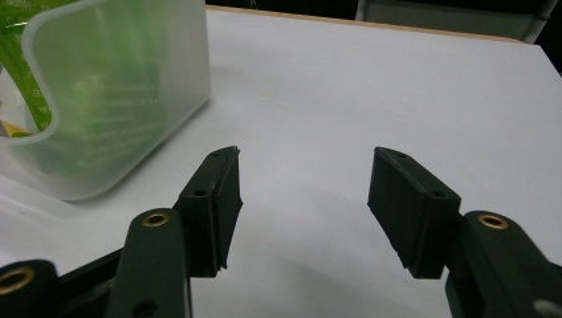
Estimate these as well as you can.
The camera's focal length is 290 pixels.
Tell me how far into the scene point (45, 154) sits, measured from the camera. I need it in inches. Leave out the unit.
4.9

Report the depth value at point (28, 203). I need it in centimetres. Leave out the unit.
15.5

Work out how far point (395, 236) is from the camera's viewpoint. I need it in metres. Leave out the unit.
0.087

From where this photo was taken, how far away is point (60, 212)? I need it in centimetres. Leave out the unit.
15.0

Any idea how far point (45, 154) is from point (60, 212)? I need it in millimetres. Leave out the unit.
43

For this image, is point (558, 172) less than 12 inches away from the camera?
Yes

